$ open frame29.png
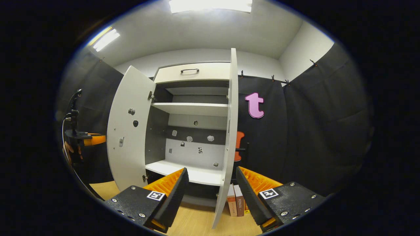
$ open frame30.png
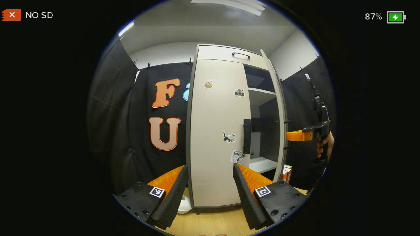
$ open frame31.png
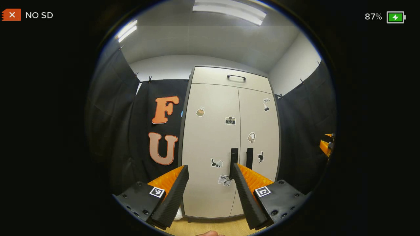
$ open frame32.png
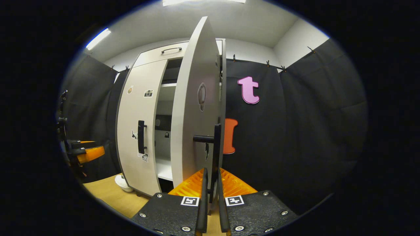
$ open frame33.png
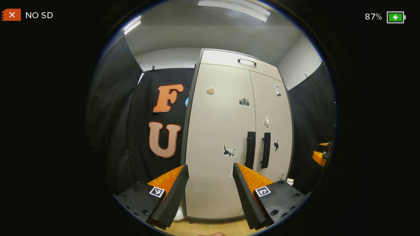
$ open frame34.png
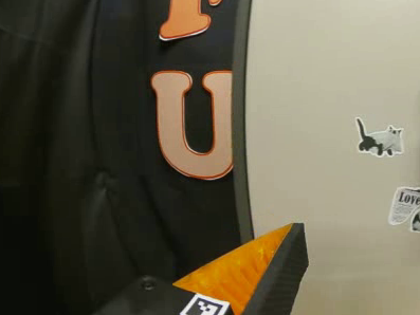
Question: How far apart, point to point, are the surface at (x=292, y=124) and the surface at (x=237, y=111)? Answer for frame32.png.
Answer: They're about 20.0in apart.

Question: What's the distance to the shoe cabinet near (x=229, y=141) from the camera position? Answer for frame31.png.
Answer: About 17.4in from the camera.

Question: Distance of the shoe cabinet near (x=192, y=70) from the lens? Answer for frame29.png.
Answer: Roughly 22.8in.

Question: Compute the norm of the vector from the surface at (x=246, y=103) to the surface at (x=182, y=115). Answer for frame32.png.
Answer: About 31.7in, straight-line.

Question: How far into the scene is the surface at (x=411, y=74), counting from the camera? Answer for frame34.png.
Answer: Maybe 12.2in.

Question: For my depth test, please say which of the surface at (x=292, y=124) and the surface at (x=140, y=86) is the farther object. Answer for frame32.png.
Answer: That's the surface at (x=292, y=124).

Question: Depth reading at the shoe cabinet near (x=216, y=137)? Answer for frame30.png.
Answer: 15.8in or so.

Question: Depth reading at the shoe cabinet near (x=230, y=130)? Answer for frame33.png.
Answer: I'd estimate 14.5in.

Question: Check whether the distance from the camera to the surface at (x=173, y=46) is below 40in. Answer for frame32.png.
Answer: Yep

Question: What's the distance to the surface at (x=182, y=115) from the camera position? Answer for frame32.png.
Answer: Maybe 5.0in.

